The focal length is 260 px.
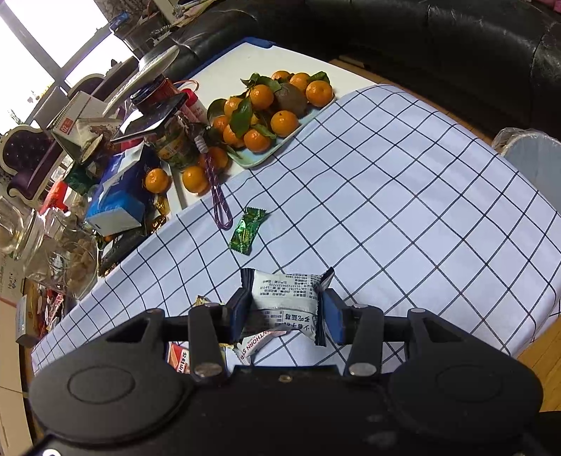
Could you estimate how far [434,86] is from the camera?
0.542 m

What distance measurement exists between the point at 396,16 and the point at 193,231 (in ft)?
2.258

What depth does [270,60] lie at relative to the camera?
21.74 inches

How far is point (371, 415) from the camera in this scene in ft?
0.133

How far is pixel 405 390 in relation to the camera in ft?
0.146

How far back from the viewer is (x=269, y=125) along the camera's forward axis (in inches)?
14.26

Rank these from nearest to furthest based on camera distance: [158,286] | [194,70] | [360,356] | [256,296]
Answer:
[360,356] < [256,296] < [158,286] < [194,70]

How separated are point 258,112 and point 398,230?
248mm

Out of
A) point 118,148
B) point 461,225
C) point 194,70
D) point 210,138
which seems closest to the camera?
point 461,225

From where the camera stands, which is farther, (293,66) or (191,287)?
(293,66)

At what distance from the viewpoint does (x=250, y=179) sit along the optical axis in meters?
0.361

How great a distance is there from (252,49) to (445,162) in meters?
0.650

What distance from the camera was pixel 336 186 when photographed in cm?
30.3

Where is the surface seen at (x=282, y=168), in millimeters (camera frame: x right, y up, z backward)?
(3, 81, -351)

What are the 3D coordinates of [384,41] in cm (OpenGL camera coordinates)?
(29.1, 53.1, -56.3)

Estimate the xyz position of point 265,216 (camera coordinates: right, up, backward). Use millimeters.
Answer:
(-19, 15, -322)

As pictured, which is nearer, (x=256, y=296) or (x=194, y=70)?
(x=256, y=296)

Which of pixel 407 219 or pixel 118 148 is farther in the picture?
pixel 118 148

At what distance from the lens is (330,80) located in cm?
41.1

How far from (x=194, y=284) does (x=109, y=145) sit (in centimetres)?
38.2

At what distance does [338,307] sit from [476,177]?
0.254 metres

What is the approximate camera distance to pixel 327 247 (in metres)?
0.273

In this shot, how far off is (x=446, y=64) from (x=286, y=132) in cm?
48.1
